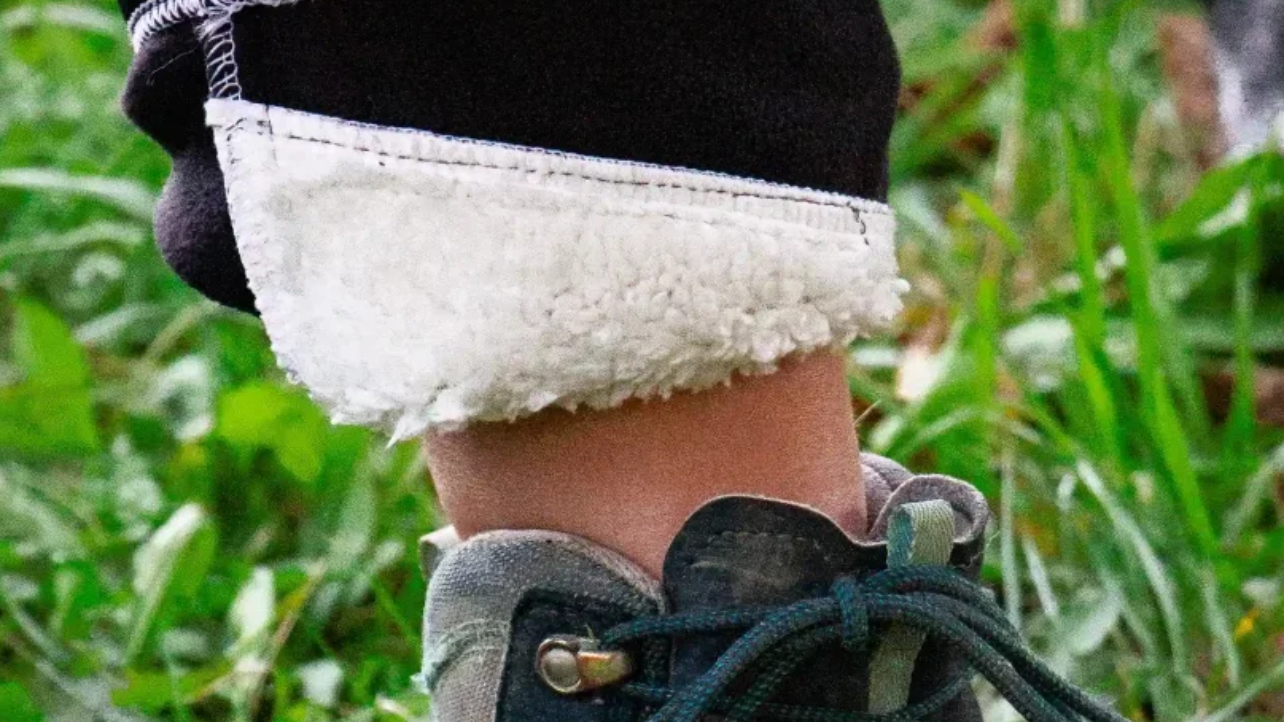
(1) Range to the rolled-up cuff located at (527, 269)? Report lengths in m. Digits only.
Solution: 0.683
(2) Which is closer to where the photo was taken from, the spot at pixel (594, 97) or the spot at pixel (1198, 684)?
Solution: spot at pixel (594, 97)
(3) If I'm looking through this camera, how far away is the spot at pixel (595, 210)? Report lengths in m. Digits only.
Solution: 0.684
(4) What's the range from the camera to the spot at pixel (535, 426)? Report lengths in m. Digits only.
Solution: 0.718
